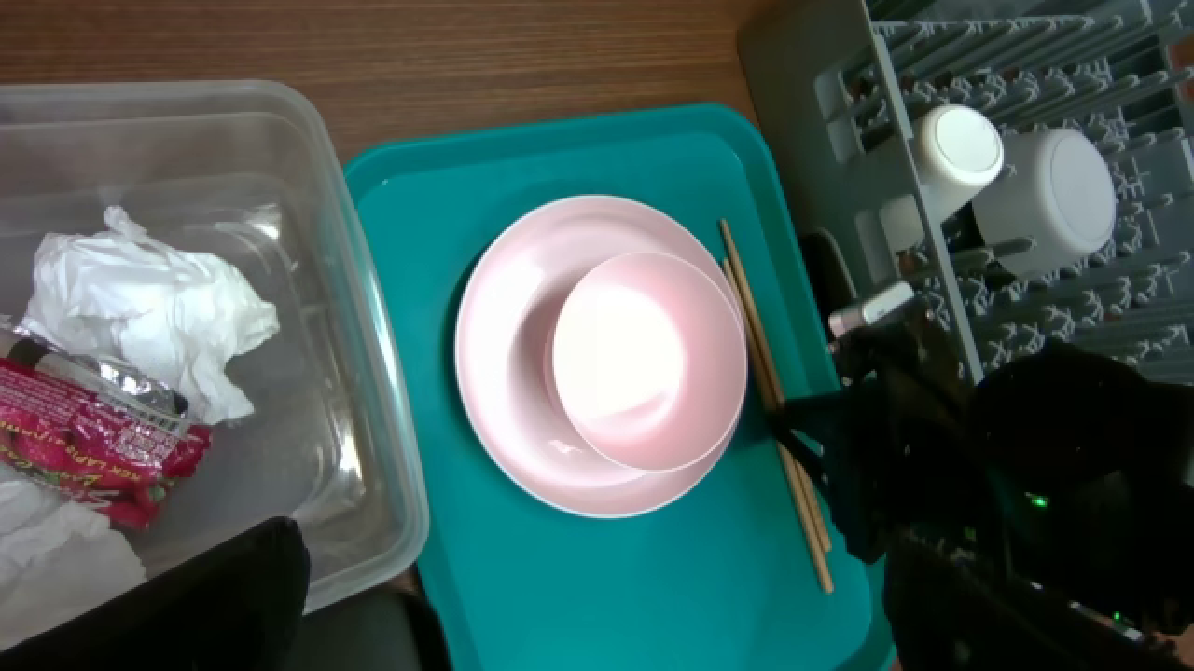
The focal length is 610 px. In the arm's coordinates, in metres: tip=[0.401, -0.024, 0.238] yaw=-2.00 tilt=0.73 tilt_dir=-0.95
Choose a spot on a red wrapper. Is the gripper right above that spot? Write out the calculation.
Red wrapper: at (101, 448)
Going straight down, the gripper lands at: (436, 483)
Gap right in the picture ≈ -0.117 m
Gap up in the picture ≈ 0.010 m
Picture right, in the arm's axes = (cos(yaw), sin(yaw)) = (cos(-2.00), sin(-2.00)) = (-0.416, -0.909)
Picture up, in the arm's axes = (-sin(yaw), cos(yaw)) = (0.909, -0.416)
Move = gap right · picture right + gap up · picture up = -0.117 · (-0.416, -0.909) + 0.010 · (0.909, -0.416) = (0.058, 0.102) m
Goal = tip + move = (0.401, -0.024) + (0.058, 0.102) = (0.459, 0.078) m
Distance to move = √(0.058² + 0.102²) = 0.117 m
Lined up (within 0.02 m)? 0.117 ≥ 0.02, so no
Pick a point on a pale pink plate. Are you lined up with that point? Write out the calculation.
Pale pink plate: at (586, 230)
Going straight down, the gripper lands at: (436, 483)
Gap right in the picture ≈ 0.096 m
Gap up in the picture ≈ 0.139 m
Picture right, in the arm's axes = (cos(yaw), sin(yaw)) = (cos(-2.00), sin(-2.00)) = (-0.416, -0.909)
Picture up, in the arm's axes = (-sin(yaw), cos(yaw)) = (0.909, -0.416)
Move = gap right · picture right + gap up · picture up = 0.096 · (-0.416, -0.909) + 0.139 · (0.909, -0.416) = (0.086, -0.145) m
Goal = tip + move = (0.401, -0.024) + (0.086, -0.145) = (0.487, -0.169) m
Distance to move = √(0.086² + (-0.145)²) = 0.169 m
Lined up (within 0.02 m)? 0.169 ≥ 0.02, so no
